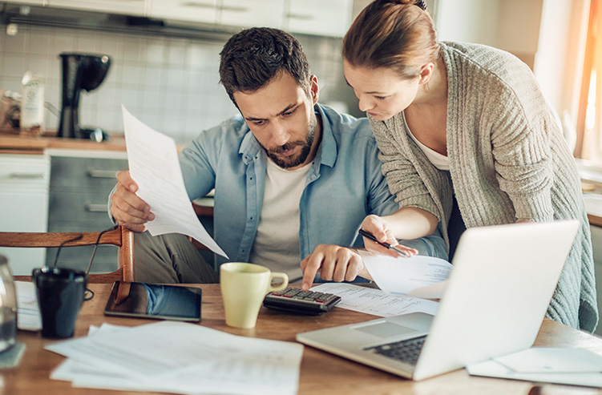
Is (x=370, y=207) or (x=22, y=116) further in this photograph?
(x=22, y=116)

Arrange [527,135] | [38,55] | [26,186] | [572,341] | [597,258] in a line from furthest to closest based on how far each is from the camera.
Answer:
[38,55] > [26,186] > [597,258] > [527,135] > [572,341]

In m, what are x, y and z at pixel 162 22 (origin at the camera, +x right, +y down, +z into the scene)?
(-0.75, -0.95, 3.23)

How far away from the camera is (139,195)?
1198 millimetres

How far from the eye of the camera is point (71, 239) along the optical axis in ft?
3.97

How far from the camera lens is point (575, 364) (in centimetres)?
84

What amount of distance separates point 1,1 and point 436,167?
7.68 feet

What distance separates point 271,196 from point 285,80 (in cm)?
36

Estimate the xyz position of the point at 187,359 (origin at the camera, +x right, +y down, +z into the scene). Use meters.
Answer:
(-0.14, 0.20, 0.74)

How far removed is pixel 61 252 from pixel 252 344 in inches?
88.1

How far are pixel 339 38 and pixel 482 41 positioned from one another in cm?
81

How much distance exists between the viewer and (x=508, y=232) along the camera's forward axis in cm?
73

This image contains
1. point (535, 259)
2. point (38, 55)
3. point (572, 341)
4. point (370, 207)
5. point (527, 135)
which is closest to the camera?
point (535, 259)

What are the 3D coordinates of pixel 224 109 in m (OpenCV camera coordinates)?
(-0.46, -0.53, 3.55)

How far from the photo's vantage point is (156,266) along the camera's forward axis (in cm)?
134

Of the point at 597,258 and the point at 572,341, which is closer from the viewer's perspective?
the point at 572,341

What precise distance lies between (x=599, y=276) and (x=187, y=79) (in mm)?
2411

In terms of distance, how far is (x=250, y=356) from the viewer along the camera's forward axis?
771mm

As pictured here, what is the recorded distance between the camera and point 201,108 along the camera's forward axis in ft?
11.5

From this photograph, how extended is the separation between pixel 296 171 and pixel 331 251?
1.97 ft

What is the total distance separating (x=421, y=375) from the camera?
75 cm

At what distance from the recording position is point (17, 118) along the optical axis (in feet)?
9.65
